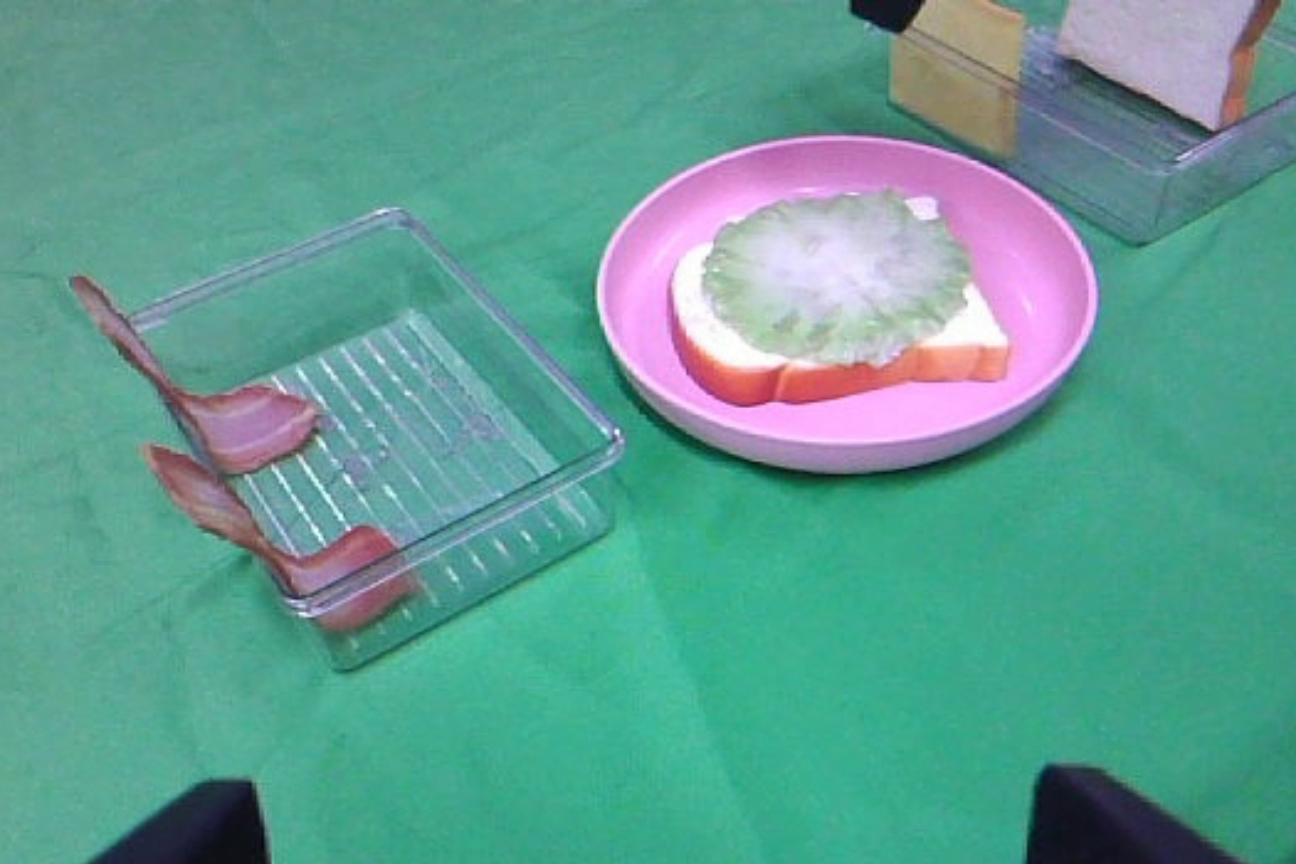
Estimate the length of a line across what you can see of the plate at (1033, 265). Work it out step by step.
Physical span ≈ 20.7 cm
Edge pixels: (598, 304), (1094, 304)
Apparent span = 1094 - 598 = 496 px
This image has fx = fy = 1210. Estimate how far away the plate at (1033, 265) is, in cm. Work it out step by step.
Depth = focal length × physical span / apparent span = 1210 × 20.7 / 496 = 50.5 cm
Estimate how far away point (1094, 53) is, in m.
0.656
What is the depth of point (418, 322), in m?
0.567
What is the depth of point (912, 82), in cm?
64.3
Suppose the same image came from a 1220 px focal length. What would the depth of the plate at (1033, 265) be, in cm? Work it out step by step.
Depth = focal length × physical span / apparent span = 1220 × 20.7 / 496 = 50.9 cm
